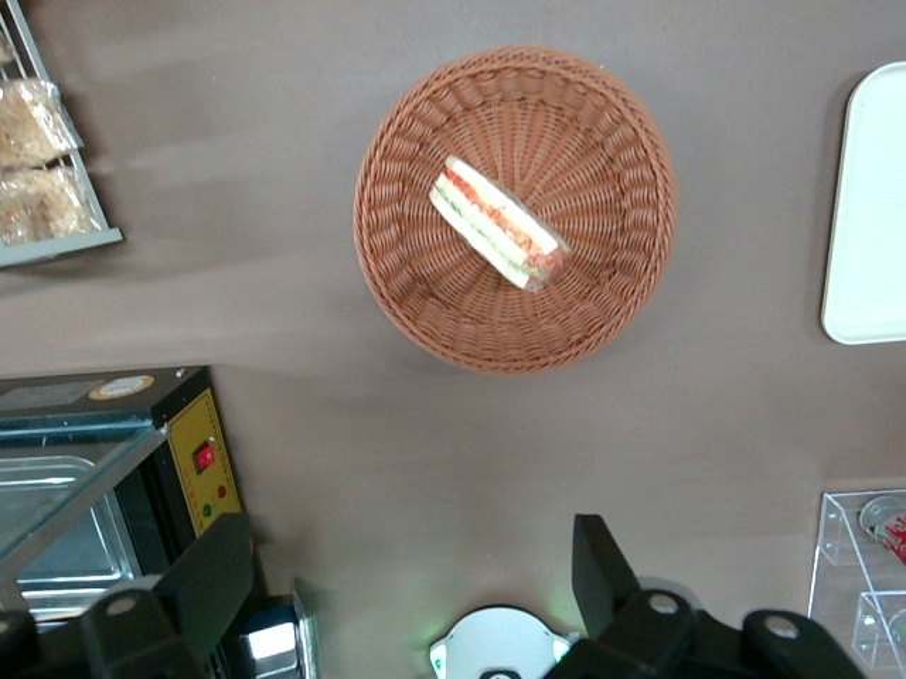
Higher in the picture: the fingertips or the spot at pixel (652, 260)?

The spot at pixel (652, 260)

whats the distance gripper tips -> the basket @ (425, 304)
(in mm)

About 411 mm

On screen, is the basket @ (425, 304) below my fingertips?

No

